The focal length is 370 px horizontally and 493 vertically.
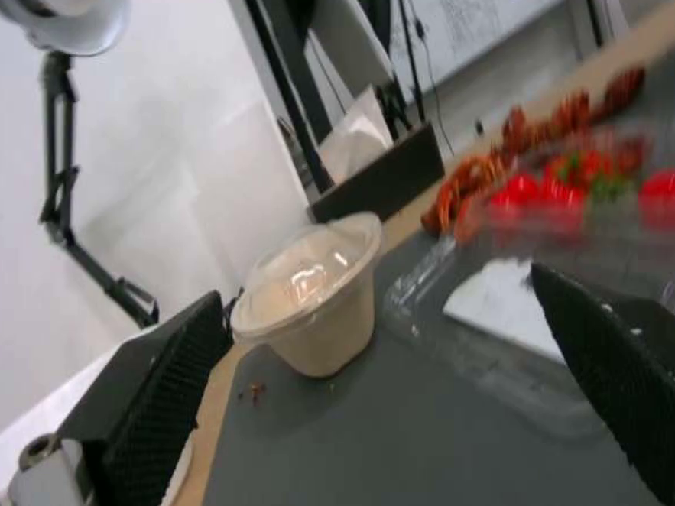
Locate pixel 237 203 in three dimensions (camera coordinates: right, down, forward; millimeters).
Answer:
(-168, -62, 629)

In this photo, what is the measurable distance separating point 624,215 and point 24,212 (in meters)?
0.80

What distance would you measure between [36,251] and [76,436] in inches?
28.51

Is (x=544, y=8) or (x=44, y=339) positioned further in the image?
(x=544, y=8)

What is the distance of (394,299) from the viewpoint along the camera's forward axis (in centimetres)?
32.6

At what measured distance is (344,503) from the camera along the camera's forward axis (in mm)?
196

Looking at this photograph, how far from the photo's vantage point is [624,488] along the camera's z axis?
12.7 centimetres

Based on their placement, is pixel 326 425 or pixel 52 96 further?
pixel 52 96

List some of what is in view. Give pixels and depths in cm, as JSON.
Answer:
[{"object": "pulp bowl", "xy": [313, 308], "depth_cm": 25.0}]

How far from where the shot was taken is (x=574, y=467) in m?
0.14

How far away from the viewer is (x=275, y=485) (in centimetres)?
24.0

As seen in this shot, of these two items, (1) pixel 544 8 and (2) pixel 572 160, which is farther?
(1) pixel 544 8

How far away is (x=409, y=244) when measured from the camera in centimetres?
45.5

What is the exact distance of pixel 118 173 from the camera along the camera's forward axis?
2.090 ft

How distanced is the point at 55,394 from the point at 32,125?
0.40 meters

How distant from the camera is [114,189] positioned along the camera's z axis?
639 mm

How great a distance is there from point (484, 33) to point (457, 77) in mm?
300

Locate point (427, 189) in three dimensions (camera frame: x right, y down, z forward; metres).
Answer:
(0.152, -0.079, 0.623)
